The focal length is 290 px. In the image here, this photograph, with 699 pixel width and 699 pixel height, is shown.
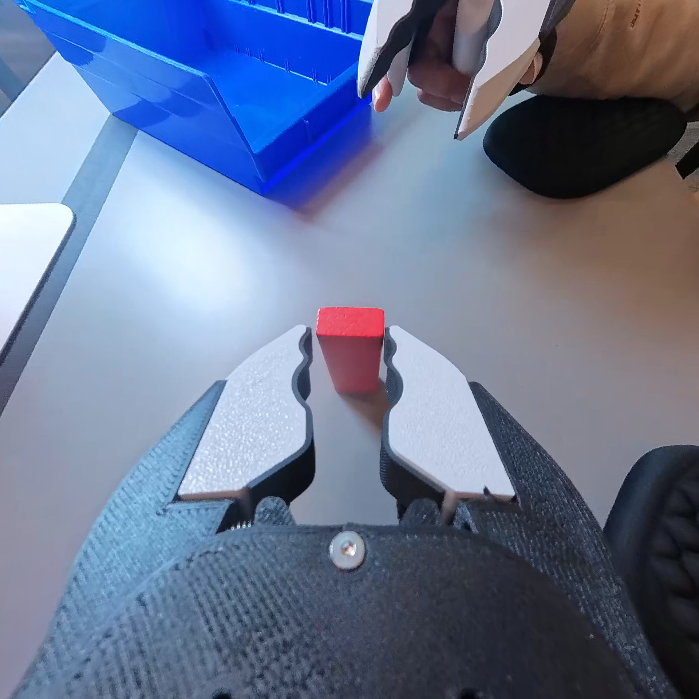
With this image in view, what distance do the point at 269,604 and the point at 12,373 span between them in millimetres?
309

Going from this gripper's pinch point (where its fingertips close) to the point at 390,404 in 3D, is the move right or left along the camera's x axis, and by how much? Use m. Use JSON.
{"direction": "right", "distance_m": 0.029}

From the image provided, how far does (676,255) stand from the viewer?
0.792 ft

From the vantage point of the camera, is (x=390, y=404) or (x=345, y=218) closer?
(x=390, y=404)

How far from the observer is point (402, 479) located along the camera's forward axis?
0.071 m

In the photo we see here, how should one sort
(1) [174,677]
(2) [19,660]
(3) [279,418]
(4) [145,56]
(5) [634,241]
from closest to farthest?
(1) [174,677]
(3) [279,418]
(2) [19,660]
(4) [145,56]
(5) [634,241]

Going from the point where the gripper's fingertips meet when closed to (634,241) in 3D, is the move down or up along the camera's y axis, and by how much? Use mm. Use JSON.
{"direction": "up", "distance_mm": 83}

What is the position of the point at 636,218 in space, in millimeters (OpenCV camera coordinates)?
(254, -116, 259)

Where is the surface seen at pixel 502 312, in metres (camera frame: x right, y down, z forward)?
(0.119, -0.029, 0.229)

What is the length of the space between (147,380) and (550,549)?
252mm

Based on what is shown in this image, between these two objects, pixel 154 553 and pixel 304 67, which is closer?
pixel 154 553

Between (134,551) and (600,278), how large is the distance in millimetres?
317

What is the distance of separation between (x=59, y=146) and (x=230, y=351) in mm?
361

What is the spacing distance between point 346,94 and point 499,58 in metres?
0.180

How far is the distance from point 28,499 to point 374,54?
34.2cm

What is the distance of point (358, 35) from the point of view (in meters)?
0.305

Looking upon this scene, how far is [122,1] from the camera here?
0.325 m

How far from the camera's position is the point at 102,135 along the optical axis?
13.65 inches

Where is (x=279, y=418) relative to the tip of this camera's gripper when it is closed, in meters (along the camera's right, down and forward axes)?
(-0.019, 0.028, -0.064)

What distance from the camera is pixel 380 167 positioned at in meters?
0.302

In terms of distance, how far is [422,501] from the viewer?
6.0 cm

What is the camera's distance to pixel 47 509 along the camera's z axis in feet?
0.614

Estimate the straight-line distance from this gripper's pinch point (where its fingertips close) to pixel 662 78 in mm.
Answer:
399

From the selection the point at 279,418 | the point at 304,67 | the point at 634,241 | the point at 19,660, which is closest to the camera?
the point at 279,418

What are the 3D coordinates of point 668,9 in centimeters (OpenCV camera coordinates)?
(26.0, -27.8, 24.0)

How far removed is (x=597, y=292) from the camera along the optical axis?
23.2 centimetres

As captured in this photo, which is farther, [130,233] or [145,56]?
[130,233]
